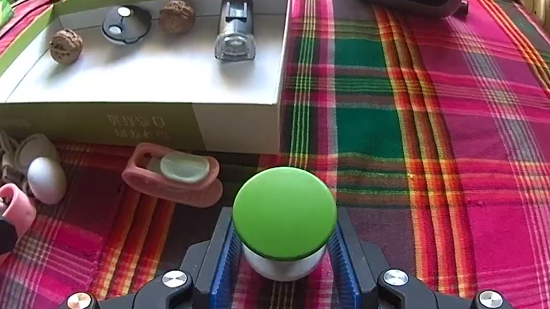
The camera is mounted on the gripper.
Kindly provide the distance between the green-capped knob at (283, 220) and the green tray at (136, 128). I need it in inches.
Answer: 3.8 inches or so.
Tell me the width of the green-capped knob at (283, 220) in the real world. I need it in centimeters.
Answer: It's about 3.2 centimeters across.
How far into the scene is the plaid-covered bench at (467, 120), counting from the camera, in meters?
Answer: Somewhere near 0.176 meters.
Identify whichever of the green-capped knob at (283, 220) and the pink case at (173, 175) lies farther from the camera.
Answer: The pink case.
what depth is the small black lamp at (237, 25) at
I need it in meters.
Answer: 0.204 meters from the camera.
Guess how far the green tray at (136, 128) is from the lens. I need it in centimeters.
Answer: 15.3 centimeters, roughly.
